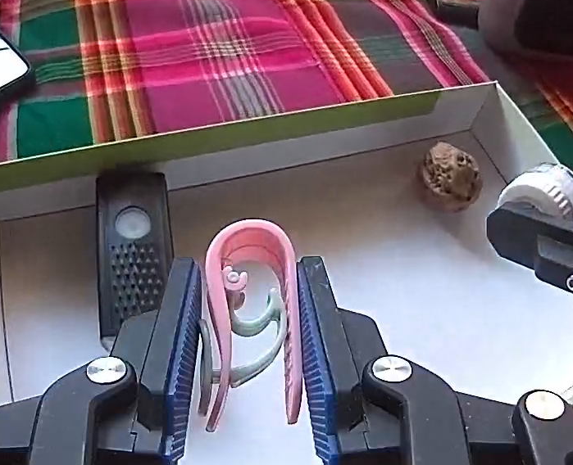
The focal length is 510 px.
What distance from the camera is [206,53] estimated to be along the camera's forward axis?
0.842 feet

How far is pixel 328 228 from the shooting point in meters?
0.210

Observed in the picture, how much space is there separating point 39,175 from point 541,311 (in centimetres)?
21.5

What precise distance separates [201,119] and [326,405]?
17.8 cm

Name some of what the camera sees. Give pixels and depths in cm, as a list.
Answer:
- white box lid [411,309]: 19.7 cm
- brown walnut-like nut [447,175]: 20.4 cm
- plaid cloth [204,15]: 27.2 cm
- jar [546,191]: 14.0 cm

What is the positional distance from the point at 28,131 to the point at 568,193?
22.2 cm

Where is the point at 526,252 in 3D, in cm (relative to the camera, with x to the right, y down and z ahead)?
(7.4, 0.9, 14.4)

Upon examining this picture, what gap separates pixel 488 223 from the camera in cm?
15.4

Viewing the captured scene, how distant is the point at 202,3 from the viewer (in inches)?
11.08

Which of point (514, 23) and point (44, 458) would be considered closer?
point (44, 458)

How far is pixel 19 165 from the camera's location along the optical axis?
0.534 ft

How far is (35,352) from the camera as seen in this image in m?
0.161

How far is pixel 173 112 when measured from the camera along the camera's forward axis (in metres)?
0.230

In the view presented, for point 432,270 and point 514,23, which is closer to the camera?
point 432,270

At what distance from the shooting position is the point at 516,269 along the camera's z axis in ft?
0.703

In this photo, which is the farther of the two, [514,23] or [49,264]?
[514,23]

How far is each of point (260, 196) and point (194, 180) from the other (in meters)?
0.028

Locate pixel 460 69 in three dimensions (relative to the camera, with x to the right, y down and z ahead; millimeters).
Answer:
(110, -98, 290)
